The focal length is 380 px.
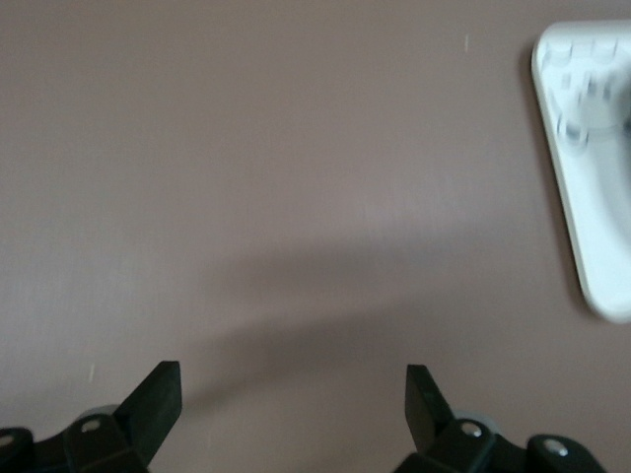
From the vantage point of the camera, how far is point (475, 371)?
1.000 ft

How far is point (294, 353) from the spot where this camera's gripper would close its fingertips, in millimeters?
109

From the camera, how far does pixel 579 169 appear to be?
0.348m

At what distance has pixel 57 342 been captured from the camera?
237mm

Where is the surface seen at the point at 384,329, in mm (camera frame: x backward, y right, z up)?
(-290, 50, -67)

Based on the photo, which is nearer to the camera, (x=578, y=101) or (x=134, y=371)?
(x=134, y=371)

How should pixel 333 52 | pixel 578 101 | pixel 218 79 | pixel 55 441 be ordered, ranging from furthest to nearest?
pixel 578 101, pixel 333 52, pixel 218 79, pixel 55 441

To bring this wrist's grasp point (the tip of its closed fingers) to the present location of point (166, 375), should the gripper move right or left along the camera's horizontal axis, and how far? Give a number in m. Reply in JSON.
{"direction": "left", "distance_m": 0.045}

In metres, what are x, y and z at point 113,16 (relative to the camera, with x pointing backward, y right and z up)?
(-0.264, -0.143, 0.157)

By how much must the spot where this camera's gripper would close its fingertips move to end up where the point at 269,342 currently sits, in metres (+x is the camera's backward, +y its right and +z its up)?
(-0.104, -0.024, -0.009)

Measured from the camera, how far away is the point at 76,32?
0.843ft

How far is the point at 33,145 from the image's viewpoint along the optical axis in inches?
9.61

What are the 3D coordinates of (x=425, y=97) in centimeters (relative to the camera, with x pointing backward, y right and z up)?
(-31.9, 8.9, 12.0)

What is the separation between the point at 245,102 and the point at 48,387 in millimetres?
227

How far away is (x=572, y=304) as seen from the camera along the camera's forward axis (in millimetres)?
335

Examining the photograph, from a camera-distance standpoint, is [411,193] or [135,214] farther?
[411,193]

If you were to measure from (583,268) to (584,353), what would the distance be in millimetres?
75

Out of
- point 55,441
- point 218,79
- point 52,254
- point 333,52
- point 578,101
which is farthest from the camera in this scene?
point 578,101

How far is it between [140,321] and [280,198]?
0.126m

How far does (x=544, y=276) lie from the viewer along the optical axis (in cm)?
33.0

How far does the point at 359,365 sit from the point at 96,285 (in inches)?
7.43

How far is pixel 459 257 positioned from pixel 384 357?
102 mm

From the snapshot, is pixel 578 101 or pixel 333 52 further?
pixel 578 101

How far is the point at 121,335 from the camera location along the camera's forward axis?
0.807 feet

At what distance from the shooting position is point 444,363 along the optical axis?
0.981 ft

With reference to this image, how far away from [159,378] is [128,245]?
145mm

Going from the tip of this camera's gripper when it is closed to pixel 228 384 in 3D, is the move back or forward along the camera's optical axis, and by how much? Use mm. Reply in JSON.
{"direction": "forward", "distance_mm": 94}
